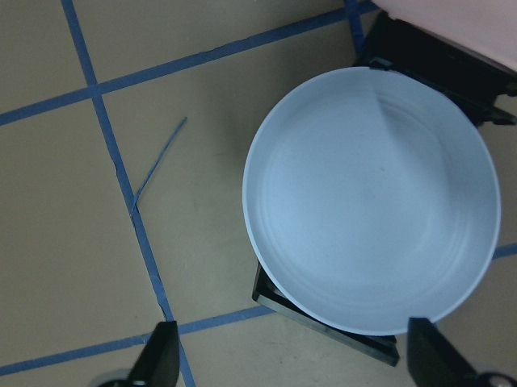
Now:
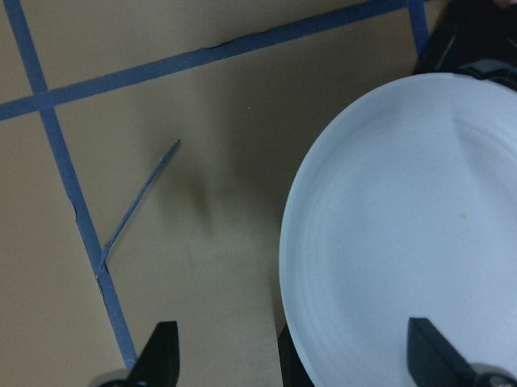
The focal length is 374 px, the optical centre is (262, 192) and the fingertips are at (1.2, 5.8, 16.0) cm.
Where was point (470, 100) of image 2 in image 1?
[386, 85]
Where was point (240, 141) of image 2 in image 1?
[228, 118]
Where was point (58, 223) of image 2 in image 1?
[104, 177]
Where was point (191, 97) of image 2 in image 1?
[194, 86]
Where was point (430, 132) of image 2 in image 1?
[359, 109]
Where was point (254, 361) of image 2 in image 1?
[242, 279]
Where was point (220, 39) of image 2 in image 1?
[213, 45]
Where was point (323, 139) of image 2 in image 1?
[276, 111]
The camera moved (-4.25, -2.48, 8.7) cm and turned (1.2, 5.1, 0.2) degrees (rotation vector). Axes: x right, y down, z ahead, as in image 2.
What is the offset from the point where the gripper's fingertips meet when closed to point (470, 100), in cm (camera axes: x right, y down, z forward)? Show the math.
Match in image 1: (386, 85)
Lens distortion: small
Corrected for the turn = (386, 85) rotated by (-1.2, -5.1, -0.2) degrees = (349, 96)
Shift in x = 349 - 470 = -121 px
Pixels from centre = 349 - 262 = 87 px
Depth = (focal length × move right - pixels from centre × move ahead) / shift = (374 × (-4.25) - 87 × 8.7) / (-121) = (-1589.5 - 756.9) / (-121) = -2346.4 / (-121) = 19.4 cm
Right of the camera = (x - centre x) × depth / focal length = (470 - 262) × 19.4 / 374 = 10.8 cm
Down from the camera = (y - centre y) × depth / focal length = (100 - 192) × 19.4 / 374 = -4.8 cm
Offset = (right, down, depth) - fingertips = (10.8, -4.8, 19.4) - (1.2, 5.8, 16.0) = (9.6, -10.6, 3.4) cm
Between the fingers? no
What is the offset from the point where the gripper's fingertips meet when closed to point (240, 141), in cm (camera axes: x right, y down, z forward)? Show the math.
Match in image 1: (228, 118)
Lens distortion: small
Corrected for the turn = (228, 118) rotated by (-1.2, -5.1, -0.2) degrees = (194, 125)
Shift in x = 194 - 240 = -46 px
Pixels from centre = 194 - 262 = -68 px
Depth = (focal length × move right - pixels from centre × move ahead) / shift = (374 × (-4.25) - (-68) × 8.7) / (-46) = (-1589.5 - (-591.6)) / (-46) = -997.9 / (-46) = 21.7 cm
Right of the camera = (x - centre x) × depth / focal length = (240 - 262) × 21.7 / 374 = -1.3 cm
Down from the camera = (y - centre y) × depth / focal length = (141 - 192) × 21.7 / 374 = -3.0 cm
Offset = (right, down, depth) - fingertips = (-1.3, -3.0, 21.7) - (1.2, 5.8, 16.0) = (-2.5, -8.8, 5.7) cm
Between the fingers? no
